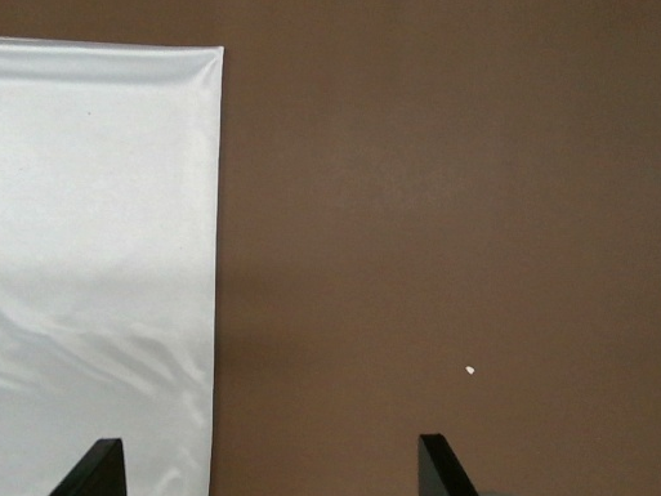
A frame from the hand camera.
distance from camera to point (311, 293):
0.57 m
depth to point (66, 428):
0.57 m
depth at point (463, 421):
0.59 m
